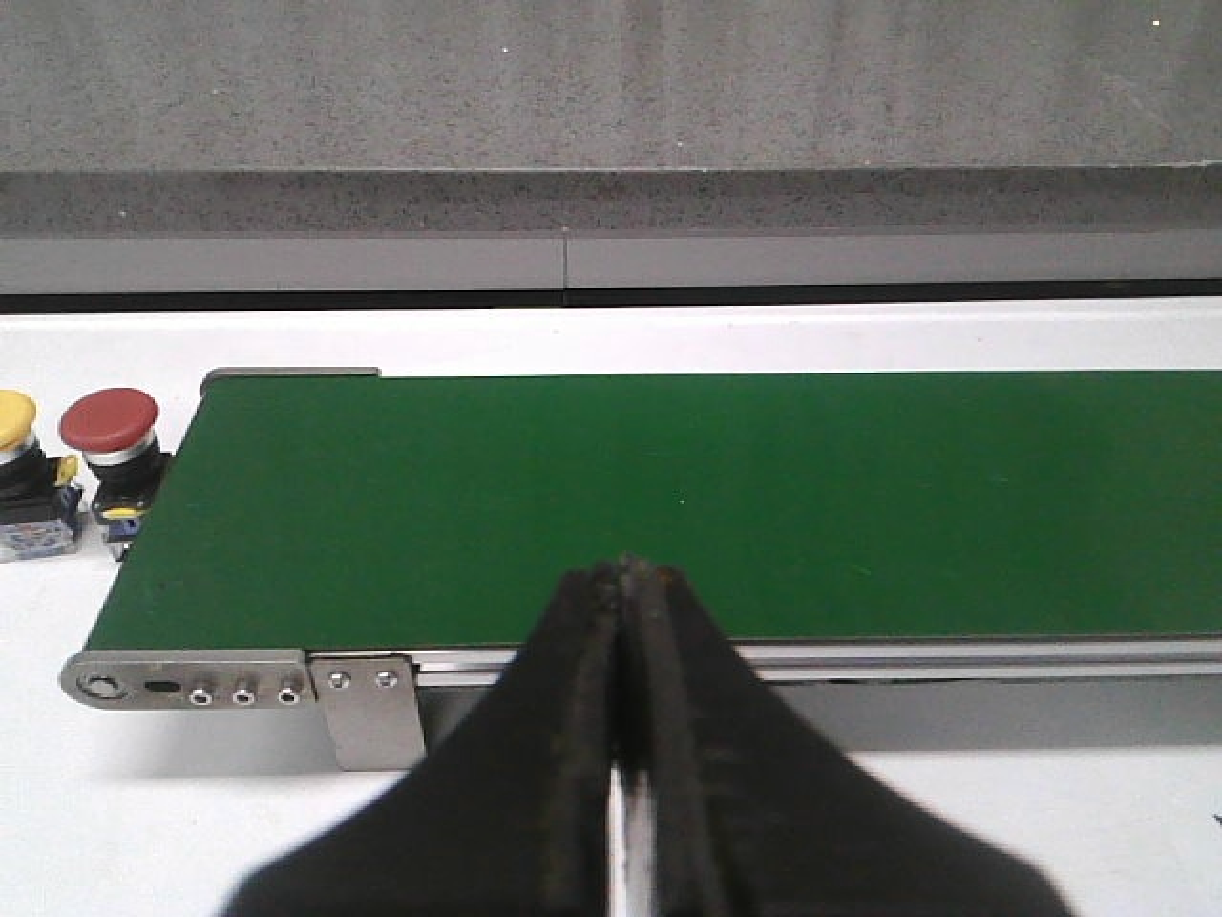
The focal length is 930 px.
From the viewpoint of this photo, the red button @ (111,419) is 16 in away.
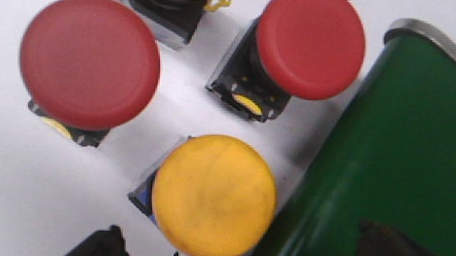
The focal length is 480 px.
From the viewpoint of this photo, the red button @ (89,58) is 5 in away.
